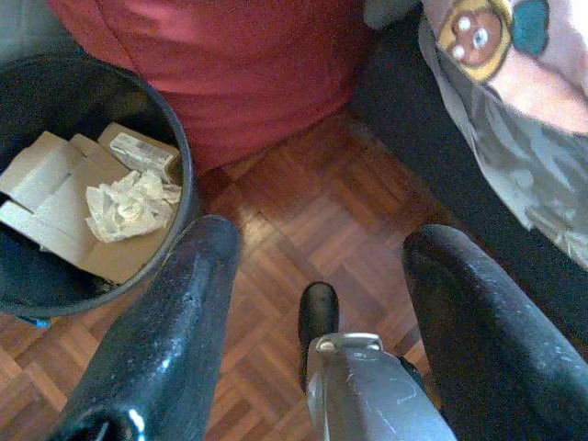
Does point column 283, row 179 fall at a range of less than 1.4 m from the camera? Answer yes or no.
Yes.
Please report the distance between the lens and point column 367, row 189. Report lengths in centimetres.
70.9 cm.
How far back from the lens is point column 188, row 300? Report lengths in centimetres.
6.4 cm.
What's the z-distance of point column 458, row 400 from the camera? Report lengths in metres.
0.072 m.
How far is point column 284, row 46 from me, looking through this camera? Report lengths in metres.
0.466 m.
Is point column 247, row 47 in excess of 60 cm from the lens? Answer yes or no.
No.
